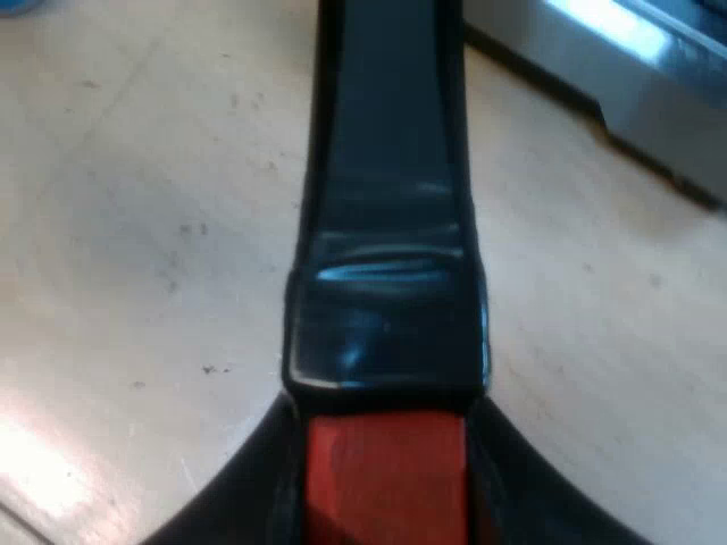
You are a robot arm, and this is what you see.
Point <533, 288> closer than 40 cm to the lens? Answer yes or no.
yes
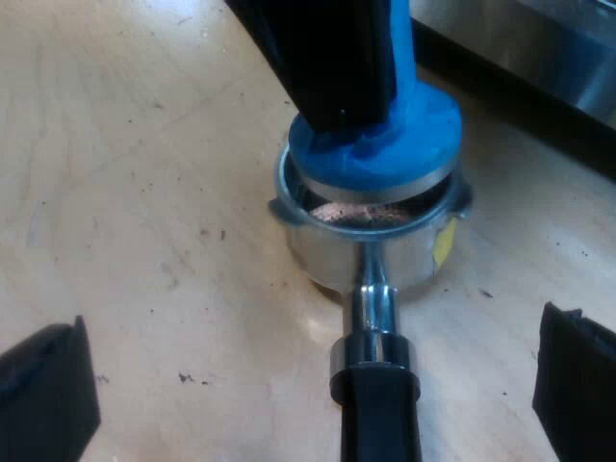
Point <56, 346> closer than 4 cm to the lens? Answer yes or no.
no
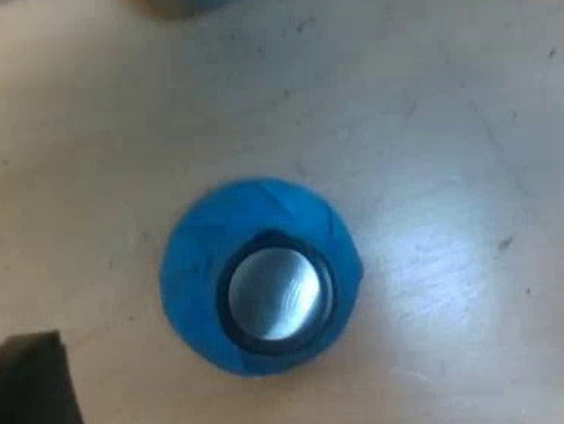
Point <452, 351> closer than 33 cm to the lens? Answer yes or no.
yes
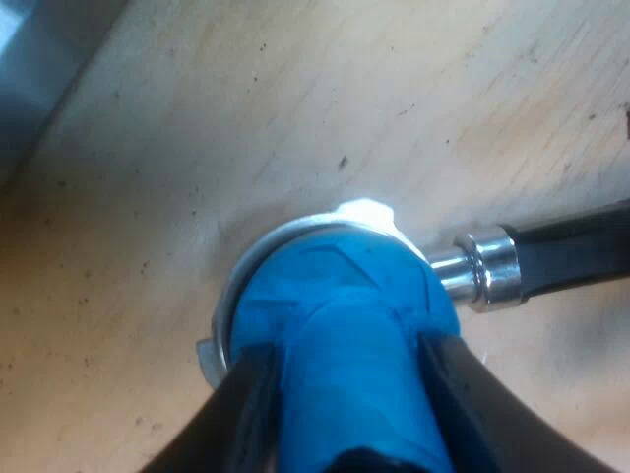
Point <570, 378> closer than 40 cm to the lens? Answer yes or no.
yes
